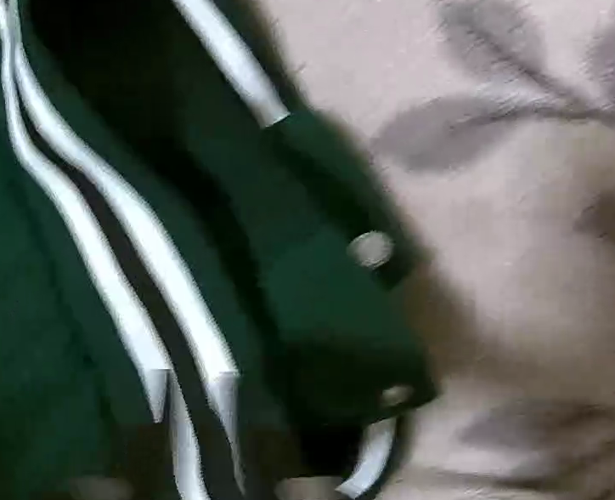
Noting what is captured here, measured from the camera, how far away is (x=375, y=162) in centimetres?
22.9

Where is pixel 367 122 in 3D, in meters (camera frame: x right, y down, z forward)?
(0.028, -0.056, 0.228)

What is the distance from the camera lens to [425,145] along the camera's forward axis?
0.22 m

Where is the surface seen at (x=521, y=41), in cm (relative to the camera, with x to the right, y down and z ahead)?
(9.3, -8.4, 19.3)

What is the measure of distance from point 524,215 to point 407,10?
0.329ft

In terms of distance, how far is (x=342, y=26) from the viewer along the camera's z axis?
8.87 inches

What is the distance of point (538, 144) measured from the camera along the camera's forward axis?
198mm

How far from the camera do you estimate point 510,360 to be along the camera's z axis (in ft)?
0.71

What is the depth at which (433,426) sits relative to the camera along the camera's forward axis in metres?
0.23

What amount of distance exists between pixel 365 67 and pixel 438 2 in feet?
0.15

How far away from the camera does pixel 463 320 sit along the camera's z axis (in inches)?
8.75

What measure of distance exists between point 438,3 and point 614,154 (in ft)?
0.32

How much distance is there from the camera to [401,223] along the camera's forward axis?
0.23 meters

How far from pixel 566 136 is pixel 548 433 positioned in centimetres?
12.7
